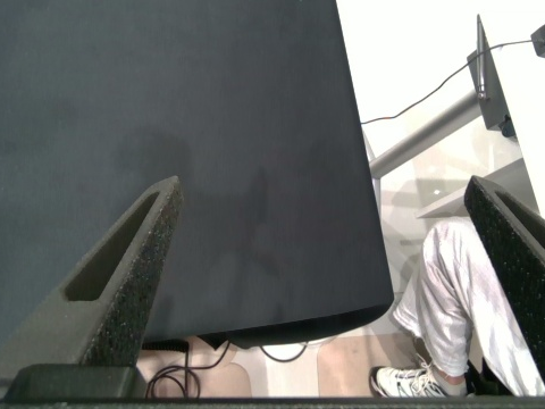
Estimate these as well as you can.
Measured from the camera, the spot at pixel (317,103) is 0.429 metres away.
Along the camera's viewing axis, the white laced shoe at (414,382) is 0.962 metres out.
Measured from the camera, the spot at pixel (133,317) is 0.087 metres away.
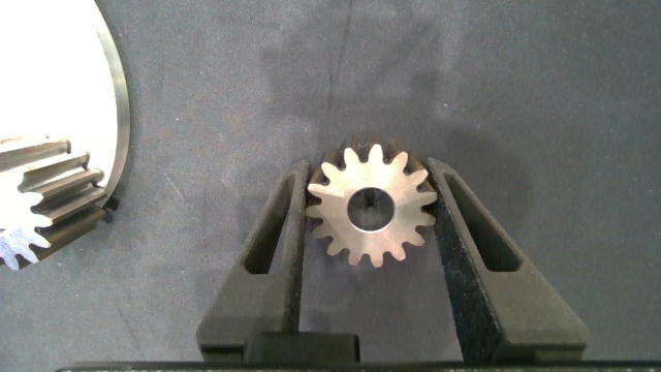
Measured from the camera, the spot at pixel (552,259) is 0.137 metres away.
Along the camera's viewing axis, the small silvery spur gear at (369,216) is 0.127 metres out.
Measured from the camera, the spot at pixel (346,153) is 0.107 metres away.
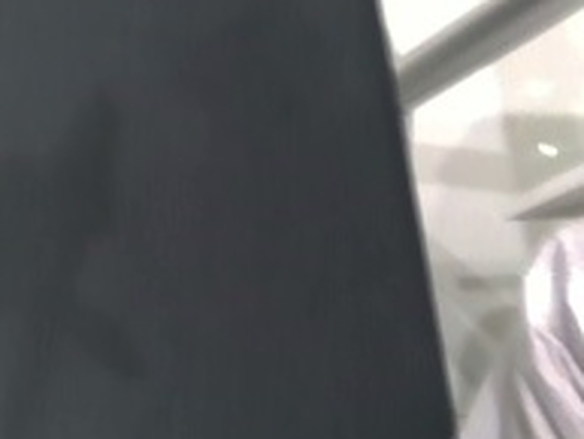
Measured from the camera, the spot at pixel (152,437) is 0.344 metres away.
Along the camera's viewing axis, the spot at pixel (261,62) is 0.401 metres out.
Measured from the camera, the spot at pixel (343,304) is 0.394 metres away.
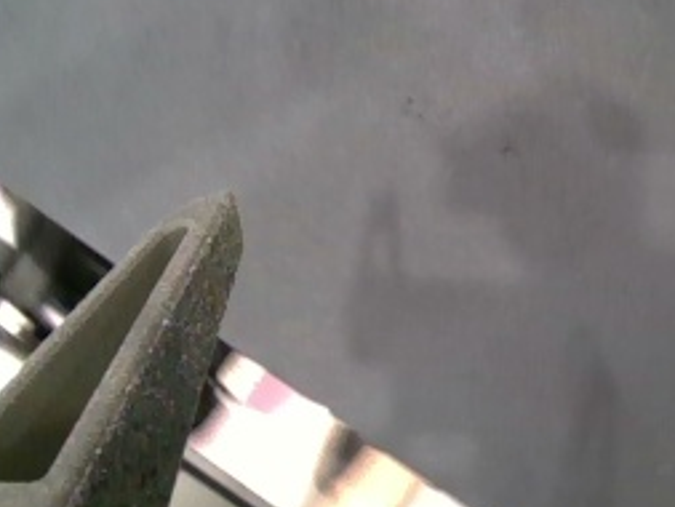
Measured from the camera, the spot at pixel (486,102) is 0.256 metres away.
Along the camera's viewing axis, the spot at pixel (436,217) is 0.266 metres out.
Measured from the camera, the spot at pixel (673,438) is 0.259 metres away.
